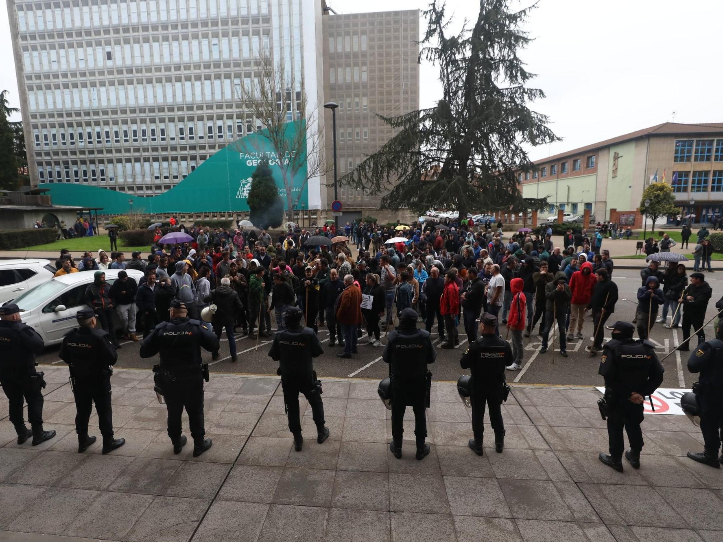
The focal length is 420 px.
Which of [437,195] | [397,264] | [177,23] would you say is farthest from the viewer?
[177,23]

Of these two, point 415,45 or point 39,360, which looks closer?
point 39,360

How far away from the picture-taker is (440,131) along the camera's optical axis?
24.9m

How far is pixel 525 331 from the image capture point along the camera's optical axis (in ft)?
33.6

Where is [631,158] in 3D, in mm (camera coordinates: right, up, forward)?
(30065, 12581, 48605)

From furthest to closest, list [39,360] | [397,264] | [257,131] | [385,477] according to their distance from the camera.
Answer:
[257,131]
[397,264]
[39,360]
[385,477]

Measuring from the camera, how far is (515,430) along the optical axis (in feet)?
18.2

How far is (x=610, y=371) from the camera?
176 inches

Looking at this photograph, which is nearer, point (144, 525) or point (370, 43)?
point (144, 525)

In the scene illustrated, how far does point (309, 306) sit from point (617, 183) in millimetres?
52849

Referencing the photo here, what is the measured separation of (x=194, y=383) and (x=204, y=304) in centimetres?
457

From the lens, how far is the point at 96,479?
172 inches

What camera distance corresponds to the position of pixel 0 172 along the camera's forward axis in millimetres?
48303

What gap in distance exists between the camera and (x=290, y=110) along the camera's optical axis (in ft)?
176

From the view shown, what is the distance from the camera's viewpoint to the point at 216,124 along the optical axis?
182ft

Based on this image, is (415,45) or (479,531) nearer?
(479,531)

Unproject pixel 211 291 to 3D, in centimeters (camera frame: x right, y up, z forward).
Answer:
(-332, -45, 924)

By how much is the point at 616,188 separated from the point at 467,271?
163 ft

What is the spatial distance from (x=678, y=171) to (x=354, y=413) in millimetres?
55921

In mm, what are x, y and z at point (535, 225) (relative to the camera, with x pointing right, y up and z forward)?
(17398, 4531, 43330)

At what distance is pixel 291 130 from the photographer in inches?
1921

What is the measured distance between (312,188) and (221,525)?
53.6 meters

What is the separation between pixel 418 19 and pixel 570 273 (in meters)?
66.5
